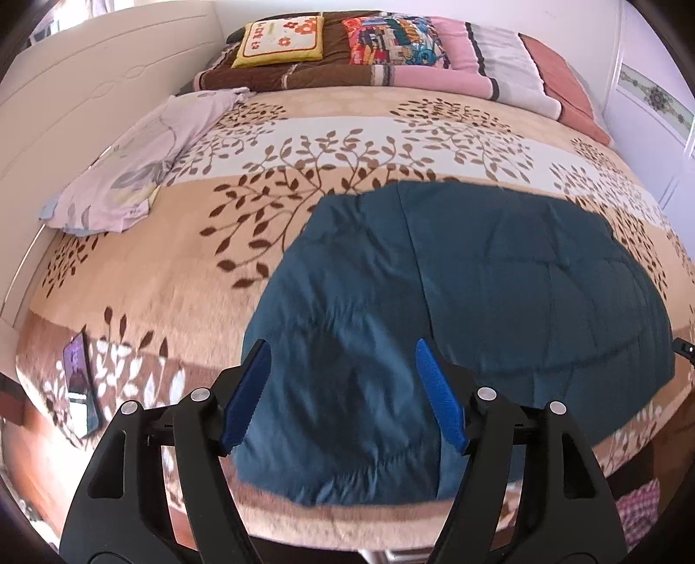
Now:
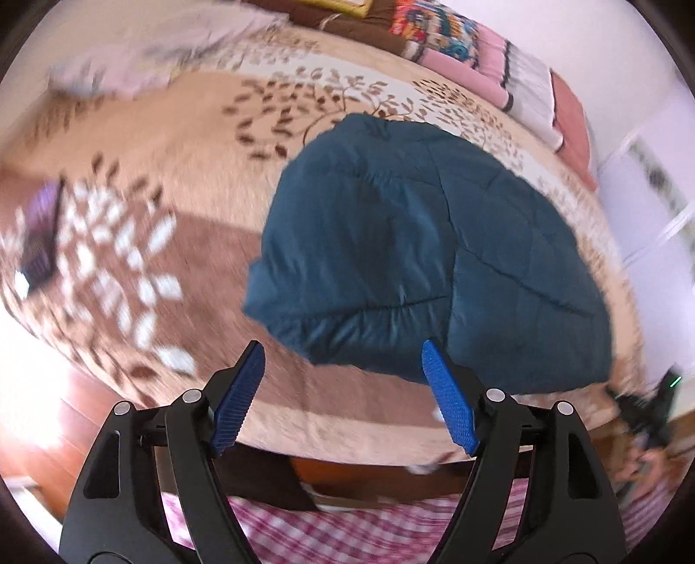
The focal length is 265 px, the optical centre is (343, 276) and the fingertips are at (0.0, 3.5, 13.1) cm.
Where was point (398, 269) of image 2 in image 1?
[370, 429]
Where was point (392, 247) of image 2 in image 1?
[360, 407]
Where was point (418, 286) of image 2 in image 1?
[395, 443]
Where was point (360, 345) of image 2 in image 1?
[341, 502]
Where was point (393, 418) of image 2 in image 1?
[416, 514]
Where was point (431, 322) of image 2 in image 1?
[412, 468]
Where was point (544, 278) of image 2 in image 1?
[572, 338]
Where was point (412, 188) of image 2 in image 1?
[377, 318]
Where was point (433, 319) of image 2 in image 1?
[415, 464]
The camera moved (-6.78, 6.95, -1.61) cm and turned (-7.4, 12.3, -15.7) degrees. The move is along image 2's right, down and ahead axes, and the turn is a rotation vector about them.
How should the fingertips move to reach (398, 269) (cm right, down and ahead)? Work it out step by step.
Same point in image 1: (370, 429)
Lens distortion: large, but it mostly cancels out here
Corrected for the turn = (370, 429) rotated by (7.4, -12.3, 15.7) degrees = (278, 383)
Disparity in x = 278 - 398 = -120 px
Pixels from centre = 278 - 343 = -65 px
Depth = (focal length · move right - pixels from centre · move ahead) / disparity = (265 · (-6.78) - (-65) · (-1.61)) / (-120) = (-1796.7 - 104.65) / (-120) = -1901.35 / (-120) = 15.8 cm
Right of the camera = (x - centre x) · depth / focal length = (398 - 343) · 15.8 / 265 = 3.3 cm
Down from the camera = (y - centre y) · depth / focal length = (269 - 276) · 15.8 / 265 = -0.4 cm
Offset = (right, down, depth) - fingertips = (3.3, -0.4, 15.8) - (0.0, 3.5, 13.1) = (3.3, -3.9, 2.7) cm
If I closed now, would that point be between the fingertips? no
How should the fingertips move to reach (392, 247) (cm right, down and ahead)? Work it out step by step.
Same point in image 1: (360, 407)
Lens distortion: small
Corrected for the turn = (360, 407) rotated by (7.4, -12.3, 15.7) degrees = (273, 362)
Disparity in x = 273 - 392 = -119 px
Pixels from centre = 273 - 343 = -70 px
Depth = (focal length · move right - pixels from centre · move ahead) / disparity = (265 · (-6.78) - (-70) · (-1.61)) / (-119) = (-1796.7 - 112.7) / (-119) = -1909.4 / (-119) = 16.0 cm
Right of the camera = (x - centre x) · depth / focal length = (392 - 343) · 16.0 / 265 = 3.0 cm
Down from the camera = (y - centre y) · depth / focal length = (247 - 276) · 16.0 / 265 = -1.8 cm
Offset = (right, down, depth) - fingertips = (3.0, -1.8, 16.0) - (0.0, 3.5, 13.1) = (3.0, -5.3, 2.9) cm
If I closed now, would that point be between the fingertips? no
